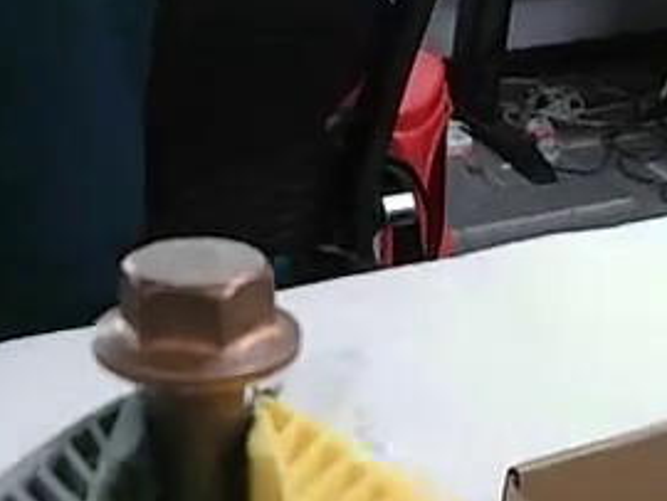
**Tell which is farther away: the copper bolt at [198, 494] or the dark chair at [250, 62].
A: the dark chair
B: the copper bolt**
A

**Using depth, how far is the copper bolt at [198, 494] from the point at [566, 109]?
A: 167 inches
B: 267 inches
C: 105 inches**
C

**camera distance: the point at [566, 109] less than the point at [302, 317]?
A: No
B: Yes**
A

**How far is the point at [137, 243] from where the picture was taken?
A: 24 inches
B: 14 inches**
A

